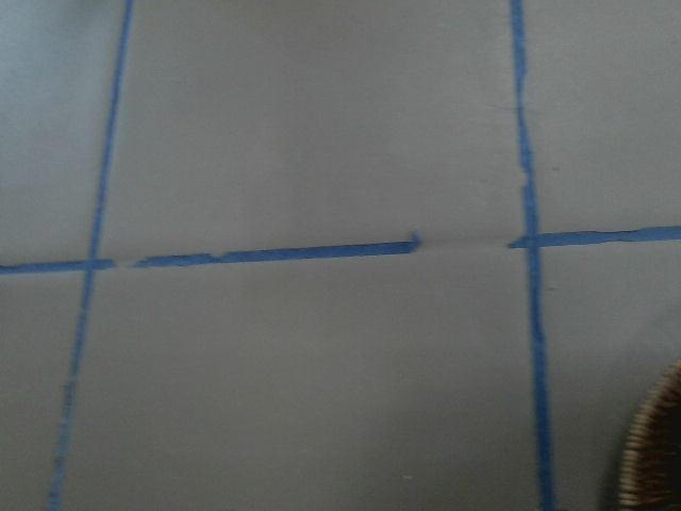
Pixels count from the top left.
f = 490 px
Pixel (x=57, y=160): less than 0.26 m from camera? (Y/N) N
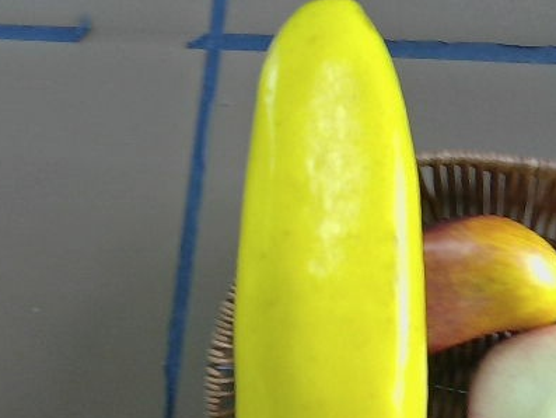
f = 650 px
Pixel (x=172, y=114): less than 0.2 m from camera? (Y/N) N
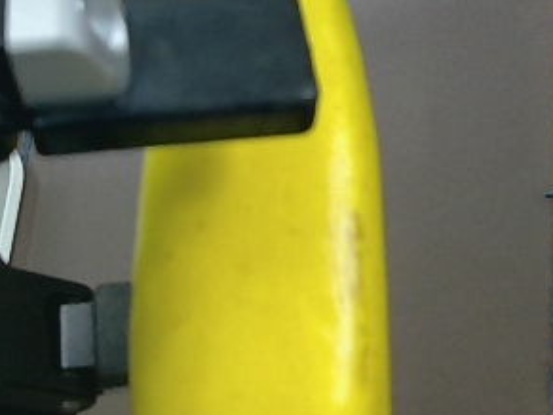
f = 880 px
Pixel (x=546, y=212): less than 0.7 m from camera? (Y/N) Y
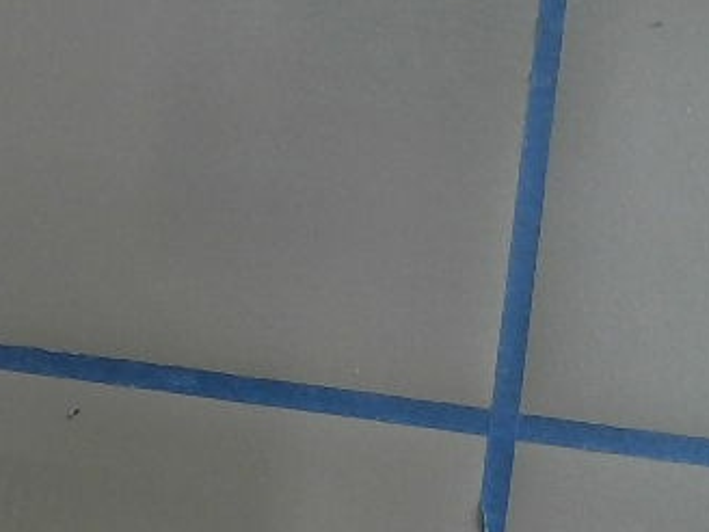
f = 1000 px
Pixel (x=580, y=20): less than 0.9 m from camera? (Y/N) Y
